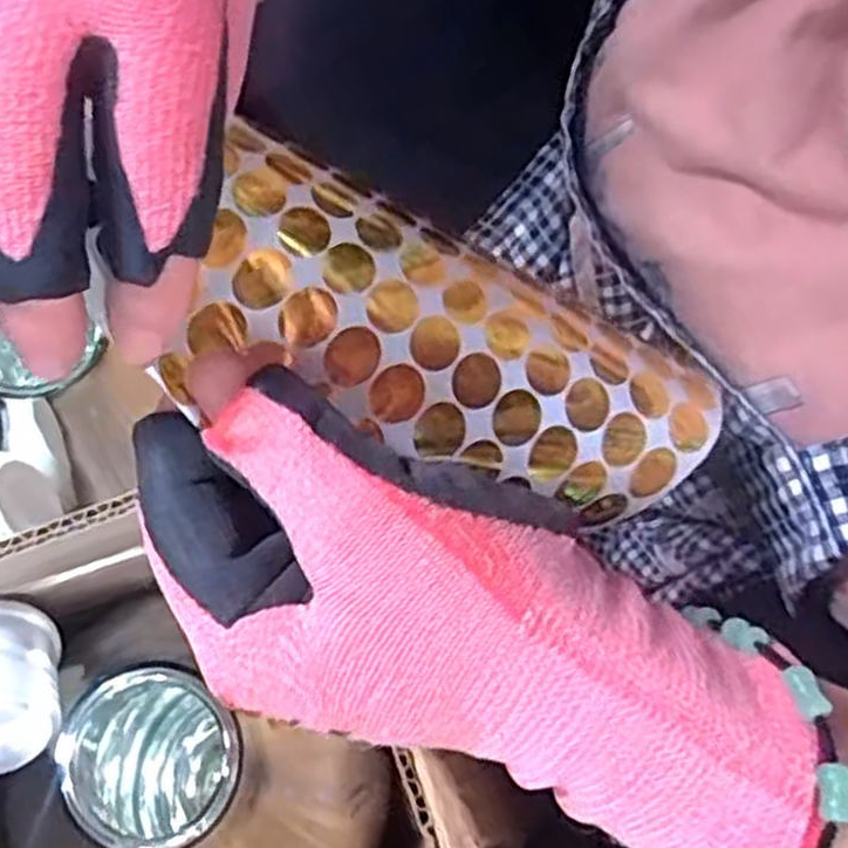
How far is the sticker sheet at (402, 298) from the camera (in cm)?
22.2
